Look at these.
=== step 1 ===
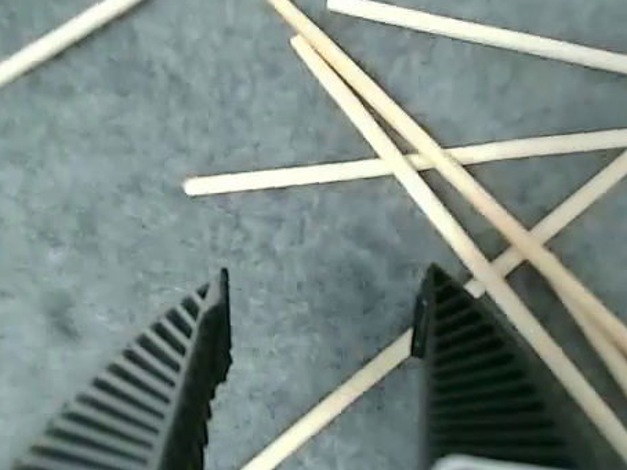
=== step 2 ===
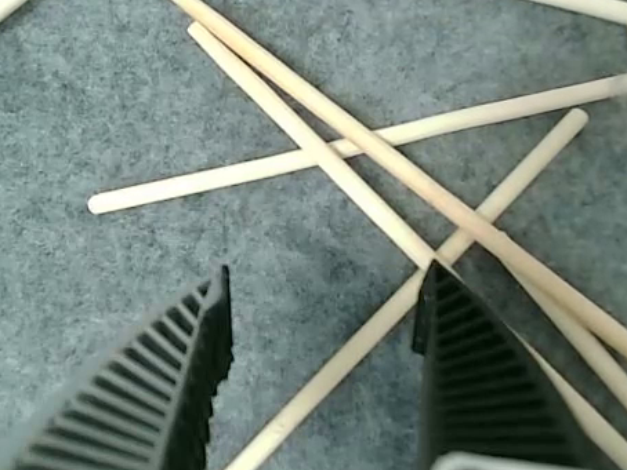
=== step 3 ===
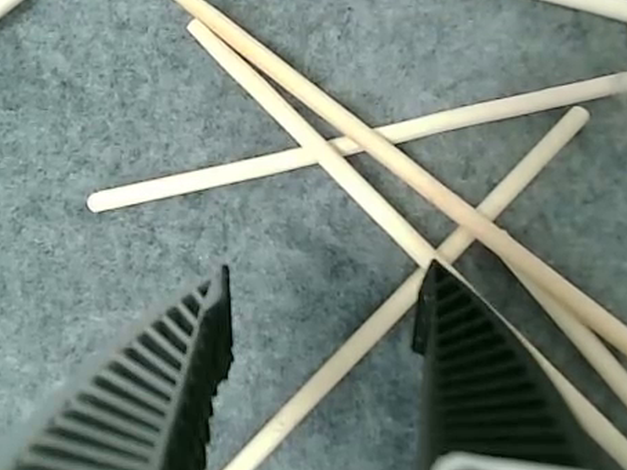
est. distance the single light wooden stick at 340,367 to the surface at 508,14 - 10.5 cm
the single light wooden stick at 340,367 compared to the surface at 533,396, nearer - the surface at 533,396
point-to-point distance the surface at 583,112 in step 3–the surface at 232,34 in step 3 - 9.4 cm
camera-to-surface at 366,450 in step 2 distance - 15.2 cm
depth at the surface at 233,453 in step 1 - 17.5 cm
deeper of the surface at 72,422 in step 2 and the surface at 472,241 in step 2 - the surface at 472,241 in step 2
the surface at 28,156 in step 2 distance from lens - 16.7 cm
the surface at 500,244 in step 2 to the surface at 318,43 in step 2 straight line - 7.3 cm
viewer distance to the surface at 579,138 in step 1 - 18.5 cm
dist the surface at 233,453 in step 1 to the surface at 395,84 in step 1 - 11.8 cm
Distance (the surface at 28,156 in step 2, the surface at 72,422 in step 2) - 10.2 cm
